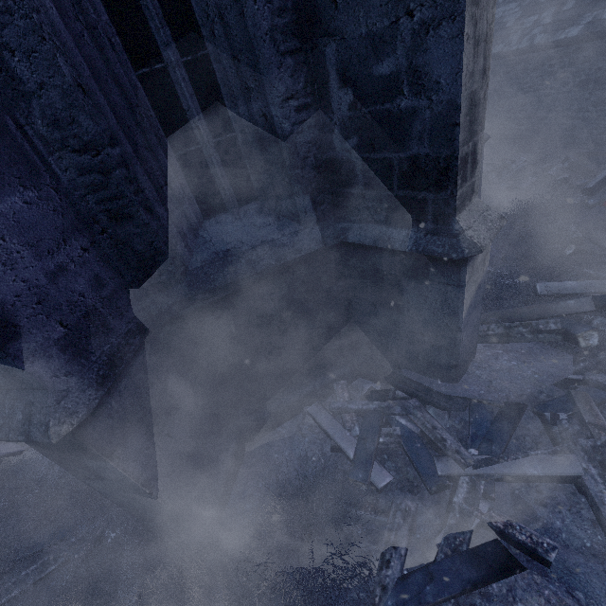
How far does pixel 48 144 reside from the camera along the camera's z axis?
6.87ft

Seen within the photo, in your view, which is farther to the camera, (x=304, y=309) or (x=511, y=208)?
(x=511, y=208)

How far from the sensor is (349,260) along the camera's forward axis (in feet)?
11.4

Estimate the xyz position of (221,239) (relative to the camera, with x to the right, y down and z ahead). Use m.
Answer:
(-0.85, -0.66, 3.15)

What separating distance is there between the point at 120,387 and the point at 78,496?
107 inches

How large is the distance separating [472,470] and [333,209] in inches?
121

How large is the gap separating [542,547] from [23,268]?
4.51m

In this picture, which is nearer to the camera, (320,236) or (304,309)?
(320,236)

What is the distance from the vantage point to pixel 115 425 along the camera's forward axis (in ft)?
7.82

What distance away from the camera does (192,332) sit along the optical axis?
3053mm

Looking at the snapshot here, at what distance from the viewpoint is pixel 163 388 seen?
9.66 feet

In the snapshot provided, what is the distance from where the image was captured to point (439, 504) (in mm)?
3100

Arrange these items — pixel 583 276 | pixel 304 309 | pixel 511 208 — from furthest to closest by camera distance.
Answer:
pixel 511 208, pixel 583 276, pixel 304 309

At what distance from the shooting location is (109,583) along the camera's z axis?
3086mm

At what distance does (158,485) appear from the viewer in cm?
277

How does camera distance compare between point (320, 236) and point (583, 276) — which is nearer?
point (320, 236)

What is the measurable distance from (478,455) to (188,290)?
11.3ft

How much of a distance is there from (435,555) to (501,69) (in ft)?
48.2

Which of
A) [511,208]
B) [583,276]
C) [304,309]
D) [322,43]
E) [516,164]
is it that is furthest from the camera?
[516,164]

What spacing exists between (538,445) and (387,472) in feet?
5.39

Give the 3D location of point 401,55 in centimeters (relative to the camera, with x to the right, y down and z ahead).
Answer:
(69, -172, 210)

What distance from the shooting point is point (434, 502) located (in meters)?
3.13

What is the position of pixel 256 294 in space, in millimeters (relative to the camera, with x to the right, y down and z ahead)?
(-494, -95, 3195)
